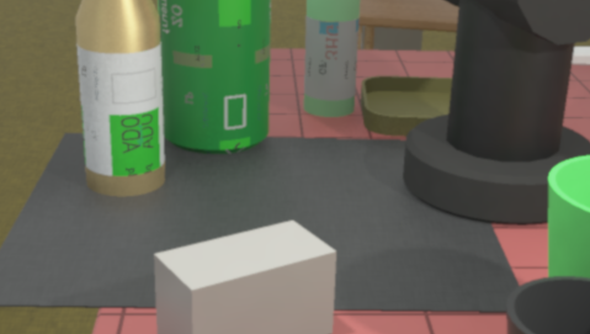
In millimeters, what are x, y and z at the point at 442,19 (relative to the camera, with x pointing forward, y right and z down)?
(2386, 357, -356)

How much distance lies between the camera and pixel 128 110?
2.141 feet

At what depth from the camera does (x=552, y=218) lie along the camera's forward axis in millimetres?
454

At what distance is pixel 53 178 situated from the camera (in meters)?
0.701

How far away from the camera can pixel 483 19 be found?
633 mm

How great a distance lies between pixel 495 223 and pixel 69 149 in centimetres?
32.5

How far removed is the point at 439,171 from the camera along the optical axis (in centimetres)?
65.4

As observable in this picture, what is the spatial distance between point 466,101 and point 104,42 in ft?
0.789

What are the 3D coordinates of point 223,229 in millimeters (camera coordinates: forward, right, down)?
(630, -46, 40)

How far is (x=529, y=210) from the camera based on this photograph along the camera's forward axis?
25.19 inches

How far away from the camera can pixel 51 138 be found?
2.857 metres

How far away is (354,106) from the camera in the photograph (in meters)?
0.855

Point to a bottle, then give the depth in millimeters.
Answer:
(120, 74), 642 millimeters

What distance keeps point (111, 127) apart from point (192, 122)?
0.094m
